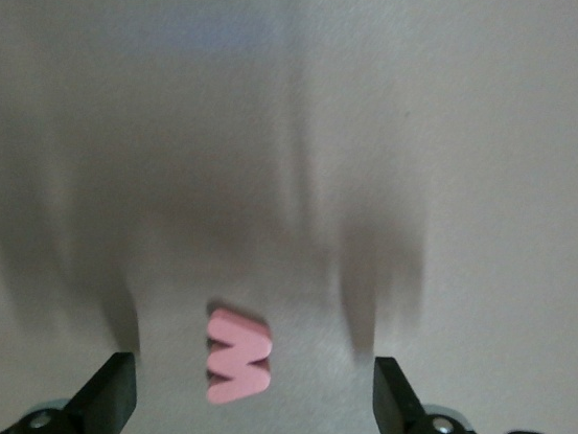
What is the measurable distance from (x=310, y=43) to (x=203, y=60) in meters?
0.036

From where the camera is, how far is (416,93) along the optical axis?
0.140 metres

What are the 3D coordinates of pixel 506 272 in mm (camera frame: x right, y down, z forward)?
(83, 21, 154)

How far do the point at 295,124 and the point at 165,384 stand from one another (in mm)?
112

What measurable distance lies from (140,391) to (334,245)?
96 millimetres

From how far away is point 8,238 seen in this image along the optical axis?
5.66 inches

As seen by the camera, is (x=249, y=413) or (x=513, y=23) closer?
(x=513, y=23)

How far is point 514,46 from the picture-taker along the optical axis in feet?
0.454

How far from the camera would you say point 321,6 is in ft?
0.437

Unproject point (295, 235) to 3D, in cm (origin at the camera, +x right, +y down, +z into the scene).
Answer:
(0.2, 0.7, 14.8)

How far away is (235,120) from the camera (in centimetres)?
13.9

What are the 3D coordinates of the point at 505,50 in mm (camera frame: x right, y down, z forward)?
(73, -56, 138)

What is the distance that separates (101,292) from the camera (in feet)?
0.489

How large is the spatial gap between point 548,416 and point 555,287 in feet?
0.189

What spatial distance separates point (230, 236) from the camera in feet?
0.483

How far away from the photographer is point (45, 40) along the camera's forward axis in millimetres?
132

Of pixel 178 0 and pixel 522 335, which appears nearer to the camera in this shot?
pixel 178 0

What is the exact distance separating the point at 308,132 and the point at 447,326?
0.092 meters

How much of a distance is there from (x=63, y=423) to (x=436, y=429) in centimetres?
9.7

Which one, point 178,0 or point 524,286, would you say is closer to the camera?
point 178,0

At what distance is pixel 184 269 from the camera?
14.9 cm
